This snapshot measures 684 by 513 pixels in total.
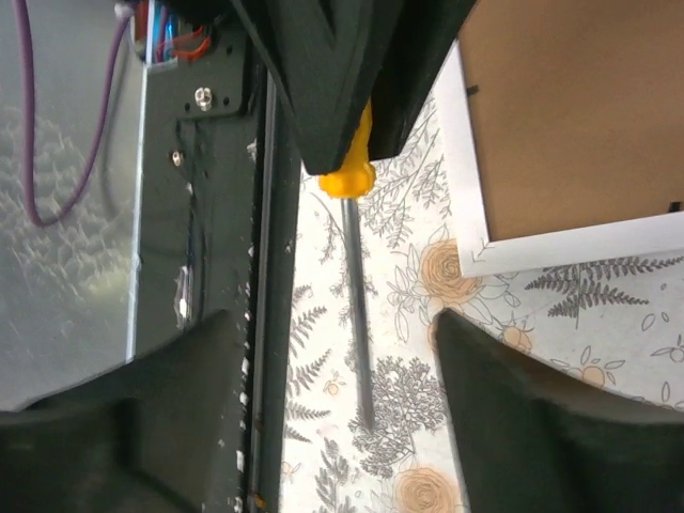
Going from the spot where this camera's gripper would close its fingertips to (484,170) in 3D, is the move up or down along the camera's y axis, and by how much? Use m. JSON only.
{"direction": "up", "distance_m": 0.069}

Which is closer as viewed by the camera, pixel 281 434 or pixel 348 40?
pixel 348 40

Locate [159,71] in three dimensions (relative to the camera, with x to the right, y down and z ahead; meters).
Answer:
(-0.158, -0.161, 0.398)

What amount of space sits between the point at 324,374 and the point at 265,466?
0.296 ft

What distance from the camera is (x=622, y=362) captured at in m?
0.250

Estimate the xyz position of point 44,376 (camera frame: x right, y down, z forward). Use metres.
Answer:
(-0.299, 0.121, 0.455)

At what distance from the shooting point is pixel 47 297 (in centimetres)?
45.8

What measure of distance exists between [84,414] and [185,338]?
0.047 metres

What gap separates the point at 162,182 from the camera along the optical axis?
0.392 metres

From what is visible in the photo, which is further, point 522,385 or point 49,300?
point 49,300

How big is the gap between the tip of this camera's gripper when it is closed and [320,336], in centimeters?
18.4

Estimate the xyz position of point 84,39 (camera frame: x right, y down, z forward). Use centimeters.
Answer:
(-25.1, -21.2, 44.6)

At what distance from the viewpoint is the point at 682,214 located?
22.1 cm

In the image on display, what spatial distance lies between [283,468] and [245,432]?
4.1 centimetres

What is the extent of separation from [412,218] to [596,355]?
133 millimetres

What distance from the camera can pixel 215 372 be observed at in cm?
12.3

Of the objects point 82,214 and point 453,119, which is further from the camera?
point 82,214

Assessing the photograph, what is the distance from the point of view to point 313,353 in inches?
13.00

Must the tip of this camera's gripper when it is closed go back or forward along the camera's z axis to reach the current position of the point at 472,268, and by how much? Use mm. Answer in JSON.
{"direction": "forward", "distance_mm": 112}

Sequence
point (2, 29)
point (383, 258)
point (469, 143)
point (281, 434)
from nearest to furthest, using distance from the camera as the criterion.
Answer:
1. point (469, 143)
2. point (383, 258)
3. point (281, 434)
4. point (2, 29)

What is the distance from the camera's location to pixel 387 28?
0.099 meters

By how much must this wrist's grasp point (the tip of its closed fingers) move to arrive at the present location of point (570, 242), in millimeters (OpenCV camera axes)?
(121, -27, 91)

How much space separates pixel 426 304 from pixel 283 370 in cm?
12.0

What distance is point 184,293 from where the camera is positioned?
38.0 centimetres

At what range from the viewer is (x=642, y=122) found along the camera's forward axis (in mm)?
232

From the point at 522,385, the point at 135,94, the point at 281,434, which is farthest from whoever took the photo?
the point at 135,94

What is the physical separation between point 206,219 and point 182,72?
12.6 centimetres
